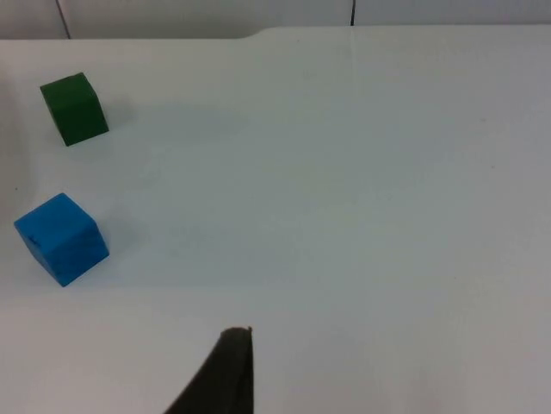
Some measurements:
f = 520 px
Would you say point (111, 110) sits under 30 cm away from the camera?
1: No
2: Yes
1
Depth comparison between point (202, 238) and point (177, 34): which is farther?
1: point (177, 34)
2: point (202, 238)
1
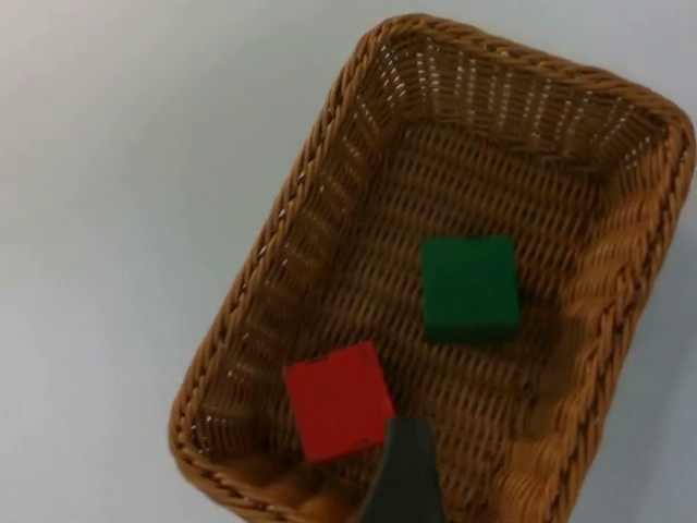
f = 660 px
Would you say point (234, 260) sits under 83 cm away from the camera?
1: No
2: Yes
2
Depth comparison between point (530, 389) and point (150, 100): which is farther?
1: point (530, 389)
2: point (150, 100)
2
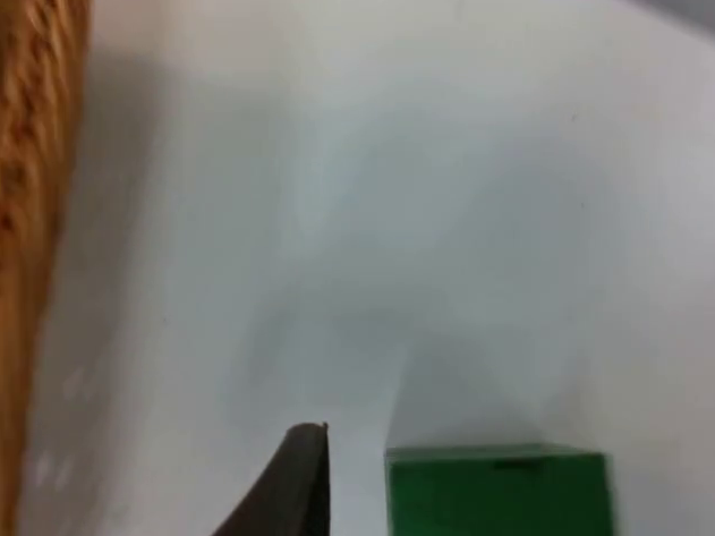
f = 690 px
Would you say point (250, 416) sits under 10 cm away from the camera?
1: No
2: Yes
1
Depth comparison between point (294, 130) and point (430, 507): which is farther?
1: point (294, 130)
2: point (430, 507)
1
